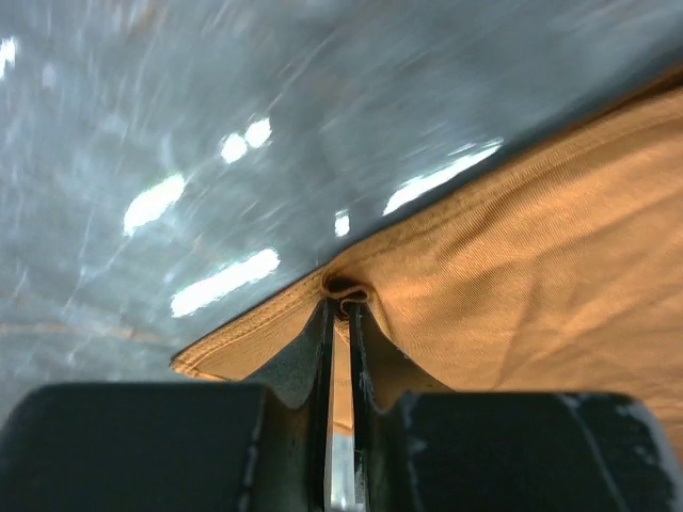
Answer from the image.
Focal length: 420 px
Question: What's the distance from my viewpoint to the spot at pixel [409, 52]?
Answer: 8.6 centimeters

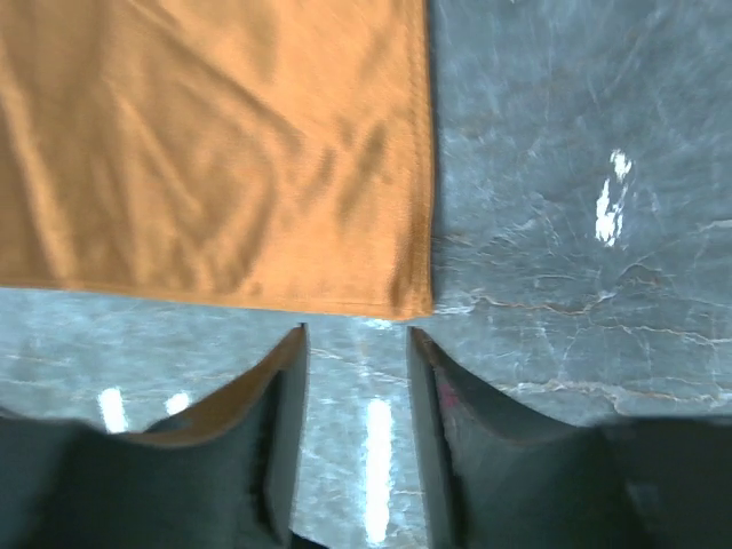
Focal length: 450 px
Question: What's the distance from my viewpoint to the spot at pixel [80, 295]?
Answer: 29.5 centimeters

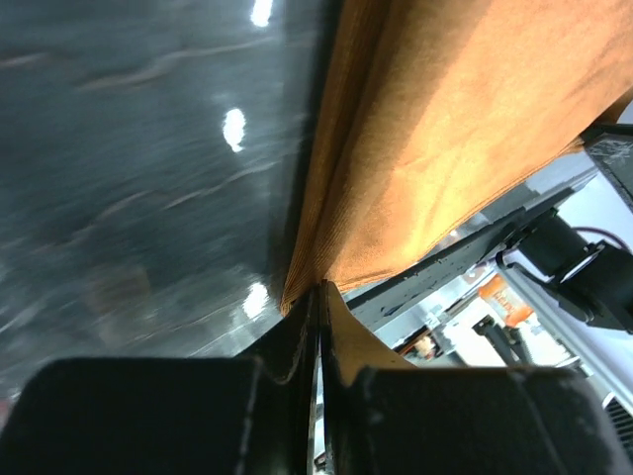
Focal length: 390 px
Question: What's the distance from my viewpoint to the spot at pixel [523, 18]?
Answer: 9.3 centimeters

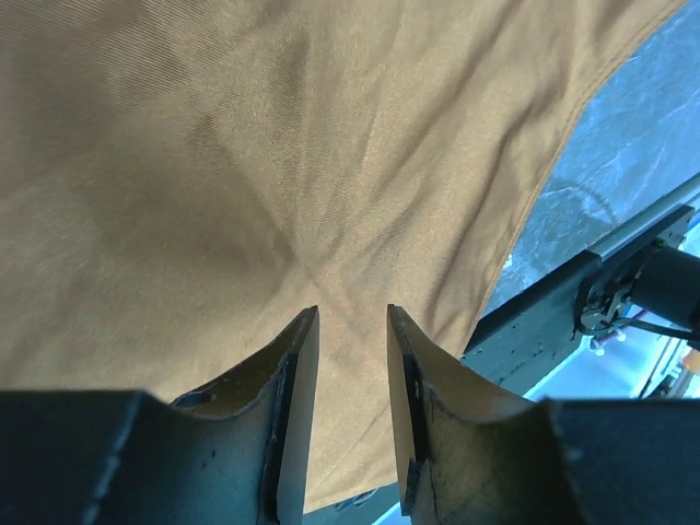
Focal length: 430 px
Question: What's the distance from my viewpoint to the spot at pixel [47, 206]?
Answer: 10.3 centimeters

